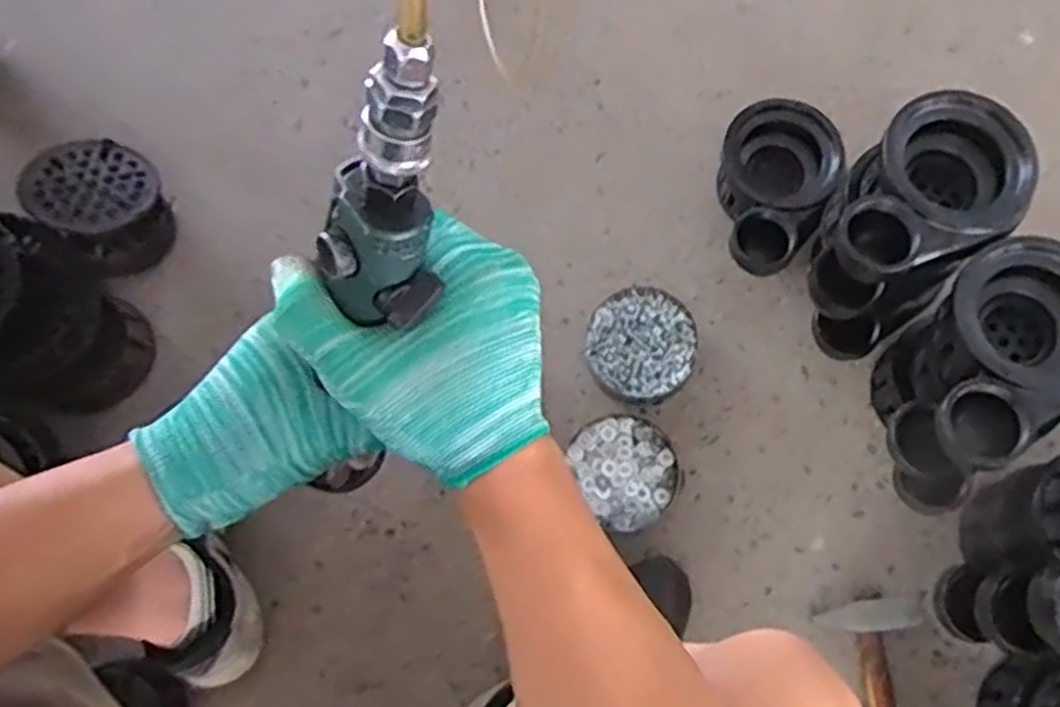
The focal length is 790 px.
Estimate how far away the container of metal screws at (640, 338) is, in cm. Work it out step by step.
Opposite edges: (638, 285), (638, 405)
True size: about 14.4 cm
Size in the image = 405 - 285 = 120 px
Depth = focal length * true size / size in the image = 790 * 14.4 / 120 = 94.8 cm
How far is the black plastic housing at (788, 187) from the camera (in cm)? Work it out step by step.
Opposite edges: (776, 98), (776, 273)
True size: about 21.4 cm
Size in the image = 273 - 98 = 175 px
Depth = focal length * true size / size in the image = 790 * 21.4 / 175 = 96.6 cm
